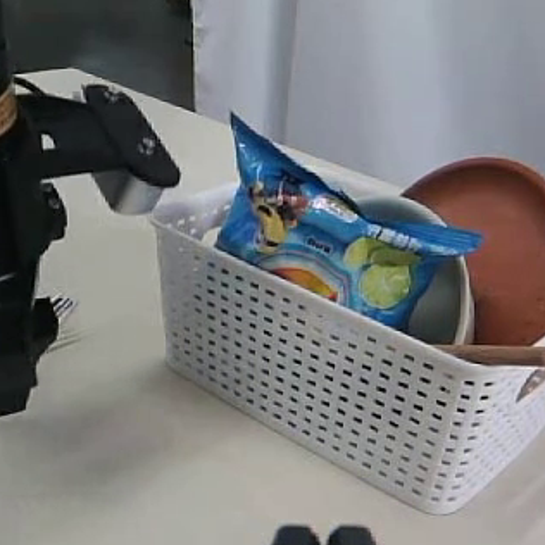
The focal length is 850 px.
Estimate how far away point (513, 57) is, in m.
0.93
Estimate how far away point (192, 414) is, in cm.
46.1
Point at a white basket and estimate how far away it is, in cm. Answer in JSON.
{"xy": [418, 421], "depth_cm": 38.2}
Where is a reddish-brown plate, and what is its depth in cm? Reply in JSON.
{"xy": [521, 269], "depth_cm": 43.5}
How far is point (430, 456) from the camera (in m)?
0.39
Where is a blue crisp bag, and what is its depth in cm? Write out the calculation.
Pixel: (292, 226)
Opposite edges: (304, 287), (347, 197)
Apparent span = sqrt((347 - 304)^2 + (287 - 197)^2) = 100 px
Real span ≈ 4.6 cm
Depth = focal length * real span / apparent span = 850 * 4.6 / 100 = 39.1 cm
